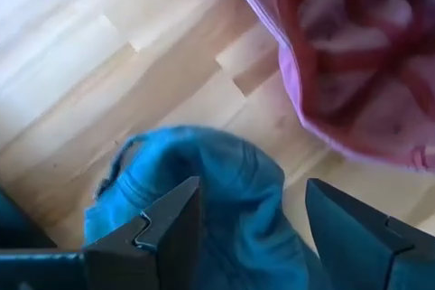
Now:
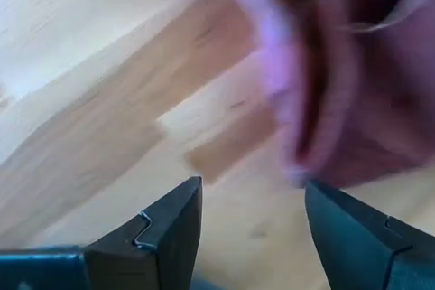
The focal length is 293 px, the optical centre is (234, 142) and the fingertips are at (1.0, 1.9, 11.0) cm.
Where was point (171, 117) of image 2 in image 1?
[222, 56]
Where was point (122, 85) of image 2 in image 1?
[193, 38]
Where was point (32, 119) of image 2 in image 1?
[147, 60]
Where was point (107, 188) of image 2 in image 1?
[190, 98]
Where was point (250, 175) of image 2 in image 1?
[271, 90]
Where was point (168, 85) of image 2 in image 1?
[220, 36]
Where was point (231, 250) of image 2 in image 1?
[262, 136]
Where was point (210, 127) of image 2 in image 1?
[245, 62]
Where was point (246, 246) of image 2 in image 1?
[272, 133]
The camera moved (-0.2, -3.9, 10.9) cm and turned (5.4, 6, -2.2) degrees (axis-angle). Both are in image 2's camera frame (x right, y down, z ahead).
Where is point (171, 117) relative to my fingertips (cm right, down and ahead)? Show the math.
In image 1: (222, 56)
Lens distortion: small
With the camera's turn undone = (222, 56) rotated by (-5.4, -6, 2.2) degrees = (194, 84)
Shift in y = 84 - 117 = -33 px
Pixels from centre = 84 - 142 = -58 px
Depth = (focal length * move down - pixels from centre * move ahead) / shift = (293 * (-3.9) - (-58) * 10.9) / (-33) = (-1142.7 - (-632.2)) / (-33) = -510.5 / (-33) = 15.5 cm
Right of the camera = (x - centre x) * depth / focal length = (171 - 234) * 15.5 / 293 = -3.3 cm
Down from the camera = (y - centre y) * depth / focal length = (117 - 142) * 15.5 / 293 = -1.3 cm
From the fingertips = (right, down, depth) - fingertips = (-3.3, -1.3, 15.5) - (1.0, 1.9, 11.0) = (-4.3, -3.2, 4.5) cm
Is that point where the fingertips would close? no
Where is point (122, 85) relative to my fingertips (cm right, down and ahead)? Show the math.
In image 1: (193, 38)
Lens distortion: small
With the camera's turn undone = (193, 38) rotated by (-5.4, -6, 2.2) degrees = (166, 64)
Shift in x = 166 - 122 = 44 px
Pixels from centre = 166 - 234 = -68 px
Depth = (focal length * move right - pixels from centre * move ahead) / shift = (293 * (-0.2) - (-68) * 10.9) / 44 = (-58.6 - (-741.2)) / 44 = 682.6 / 44 = 15.5 cm
Right of the camera = (x - centre x) * depth / focal length = (122 - 234) * 15.5 / 293 = -5.9 cm
Down from the camera = (y - centre y) * depth / focal length = (85 - 142) * 15.5 / 293 = -3.0 cm
From the fingertips = (right, down, depth) - fingertips = (-5.9, -3.0, 15.5) - (1.0, 1.9, 11.0) = (-6.9, -4.9, 4.5) cm
Is that point where the fingertips would close? no
